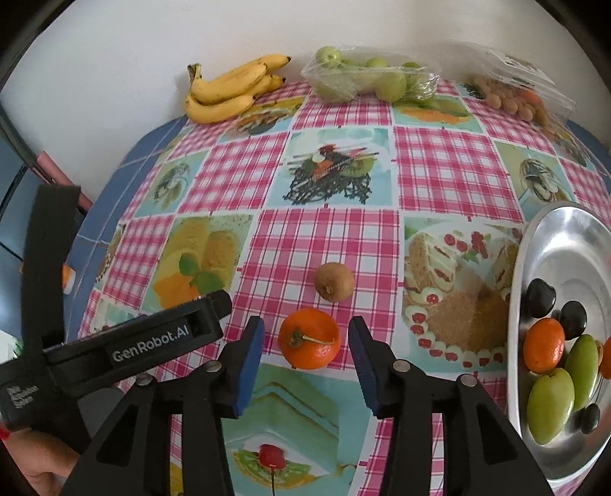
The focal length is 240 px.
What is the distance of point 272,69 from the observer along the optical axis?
1.004ft

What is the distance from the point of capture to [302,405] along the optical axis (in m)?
0.132

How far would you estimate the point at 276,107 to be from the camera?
317 mm

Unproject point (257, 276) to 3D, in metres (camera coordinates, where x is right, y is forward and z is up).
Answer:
(-0.037, 0.185, -0.012)

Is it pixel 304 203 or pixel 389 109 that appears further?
pixel 389 109

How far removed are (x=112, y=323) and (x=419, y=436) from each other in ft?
1.050

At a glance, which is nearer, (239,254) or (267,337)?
(267,337)

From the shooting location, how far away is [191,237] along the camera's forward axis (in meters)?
0.228

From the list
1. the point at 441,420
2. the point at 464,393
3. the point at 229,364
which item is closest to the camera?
the point at 464,393

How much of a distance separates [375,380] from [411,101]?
0.331 meters

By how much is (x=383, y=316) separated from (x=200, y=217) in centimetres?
20.9

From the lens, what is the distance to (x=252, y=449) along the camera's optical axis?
12.3 cm

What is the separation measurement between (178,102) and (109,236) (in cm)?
37.9

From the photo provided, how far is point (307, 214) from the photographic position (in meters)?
0.197

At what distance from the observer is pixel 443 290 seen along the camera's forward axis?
0.460 feet

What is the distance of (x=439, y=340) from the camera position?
0.127m

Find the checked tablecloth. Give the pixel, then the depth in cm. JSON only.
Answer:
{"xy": [439, 168], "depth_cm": 18.2}

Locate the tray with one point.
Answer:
[573,244]

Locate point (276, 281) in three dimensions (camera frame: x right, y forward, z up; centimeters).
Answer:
(-2.1, 17.8, -1.5)
